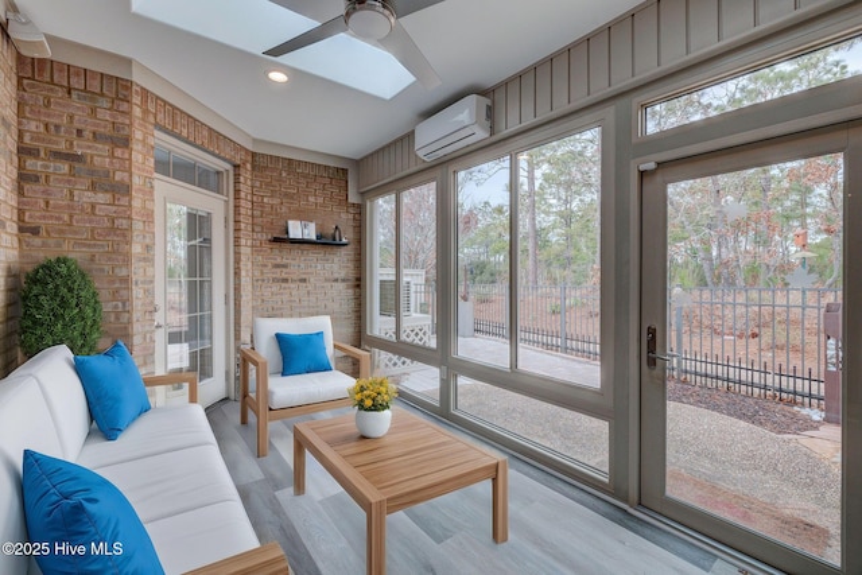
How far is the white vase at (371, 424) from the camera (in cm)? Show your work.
Edges: (355, 421), (391, 421)
Physical span ≈ 19.4 cm
Span in pixels = 391 - 355 = 36 px
Focal length ≈ 410 px
Distance = focal length * physical span / span in pixels = 410 * 19.4 / 36 = 220.9 cm
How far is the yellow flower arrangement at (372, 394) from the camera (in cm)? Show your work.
Edges: (348, 393), (397, 393)
Physical span ≈ 25.9 cm
Span in pixels = 397 - 348 = 49 px
Distance = focal length * physical span / span in pixels = 410 * 25.9 / 49 = 216.7 cm
